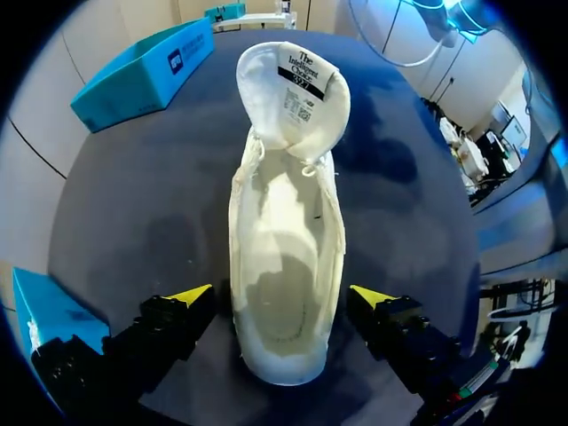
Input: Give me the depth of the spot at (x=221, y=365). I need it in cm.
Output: About 15.6 centimetres.
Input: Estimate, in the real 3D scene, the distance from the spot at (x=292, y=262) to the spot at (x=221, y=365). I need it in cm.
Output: About 14.9 centimetres.
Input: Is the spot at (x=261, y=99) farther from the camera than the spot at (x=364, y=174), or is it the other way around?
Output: The spot at (x=364, y=174).
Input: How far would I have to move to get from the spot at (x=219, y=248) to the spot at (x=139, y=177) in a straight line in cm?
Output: About 18.7 centimetres.
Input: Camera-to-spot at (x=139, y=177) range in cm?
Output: About 23.1 centimetres.
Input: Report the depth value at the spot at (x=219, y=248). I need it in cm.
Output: About 20.2 centimetres.
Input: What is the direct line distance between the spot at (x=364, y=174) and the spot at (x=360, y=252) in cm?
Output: About 11.1 centimetres.
